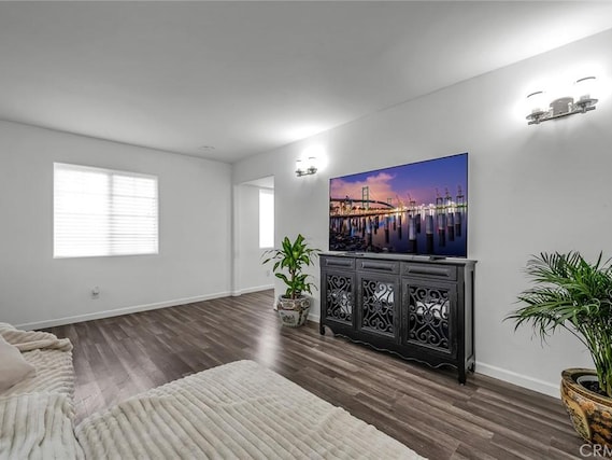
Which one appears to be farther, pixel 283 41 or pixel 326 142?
pixel 326 142

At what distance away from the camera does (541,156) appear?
222cm

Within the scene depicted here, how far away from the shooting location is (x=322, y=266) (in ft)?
11.6

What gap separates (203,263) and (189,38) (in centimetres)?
405

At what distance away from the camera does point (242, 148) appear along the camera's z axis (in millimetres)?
4770

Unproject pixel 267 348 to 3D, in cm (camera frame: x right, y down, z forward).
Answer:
(-42, 129, 312)

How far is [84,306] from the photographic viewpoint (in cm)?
415

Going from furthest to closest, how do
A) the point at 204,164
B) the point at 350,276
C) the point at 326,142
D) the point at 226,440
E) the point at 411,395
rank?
the point at 204,164, the point at 326,142, the point at 350,276, the point at 411,395, the point at 226,440

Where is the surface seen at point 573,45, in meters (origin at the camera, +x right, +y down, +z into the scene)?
(1.99, -1.37, 2.09)

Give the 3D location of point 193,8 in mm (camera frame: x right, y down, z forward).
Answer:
(-713, -1401, 1812)

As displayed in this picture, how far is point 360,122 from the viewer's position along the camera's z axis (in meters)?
3.51

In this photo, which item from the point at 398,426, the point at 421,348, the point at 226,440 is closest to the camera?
the point at 226,440

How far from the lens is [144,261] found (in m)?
4.73

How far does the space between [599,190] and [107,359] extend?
4.46 meters

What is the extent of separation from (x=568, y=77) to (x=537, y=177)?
29.5 inches

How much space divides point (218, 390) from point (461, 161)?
2632 millimetres

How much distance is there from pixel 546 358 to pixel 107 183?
567 centimetres

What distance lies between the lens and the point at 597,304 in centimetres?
146

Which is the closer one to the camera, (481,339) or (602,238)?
(602,238)

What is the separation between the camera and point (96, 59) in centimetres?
234

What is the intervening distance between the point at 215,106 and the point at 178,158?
89.5 inches

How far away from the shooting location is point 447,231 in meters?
2.68

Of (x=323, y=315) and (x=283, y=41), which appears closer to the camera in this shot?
(x=283, y=41)
